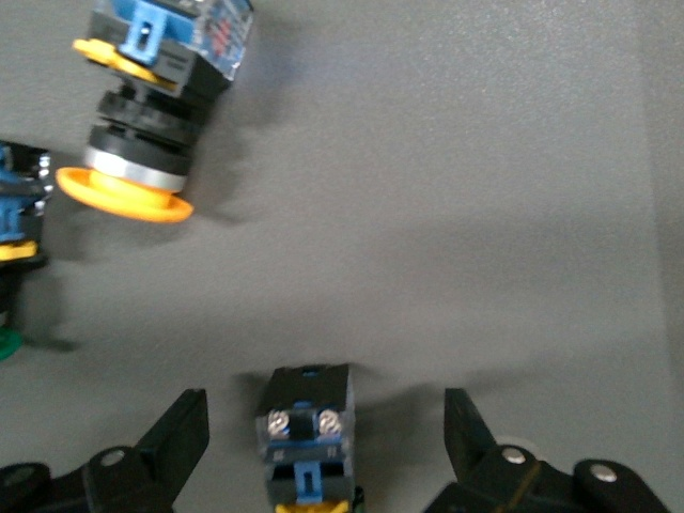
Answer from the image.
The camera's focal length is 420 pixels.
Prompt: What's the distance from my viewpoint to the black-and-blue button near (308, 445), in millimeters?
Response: 131 mm.

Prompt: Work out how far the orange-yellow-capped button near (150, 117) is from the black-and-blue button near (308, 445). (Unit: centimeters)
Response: 10.9 cm.

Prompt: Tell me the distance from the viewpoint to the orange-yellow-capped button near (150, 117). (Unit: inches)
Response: 4.5 in.

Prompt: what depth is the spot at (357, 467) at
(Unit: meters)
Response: 0.170 m.

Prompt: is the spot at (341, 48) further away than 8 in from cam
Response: No.

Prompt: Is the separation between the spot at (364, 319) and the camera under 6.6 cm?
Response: No.

